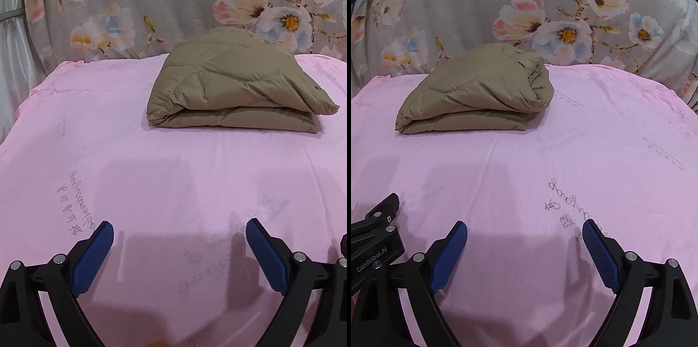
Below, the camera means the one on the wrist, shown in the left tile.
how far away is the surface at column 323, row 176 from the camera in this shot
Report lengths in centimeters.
13.8 cm

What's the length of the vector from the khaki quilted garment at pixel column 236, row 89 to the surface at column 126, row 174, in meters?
0.153 m

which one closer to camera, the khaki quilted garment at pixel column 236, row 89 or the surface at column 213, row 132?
the khaki quilted garment at pixel column 236, row 89

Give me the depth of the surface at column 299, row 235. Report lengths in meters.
0.107 m

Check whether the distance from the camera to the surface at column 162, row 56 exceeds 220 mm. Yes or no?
yes

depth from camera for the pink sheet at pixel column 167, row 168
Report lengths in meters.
0.182 m

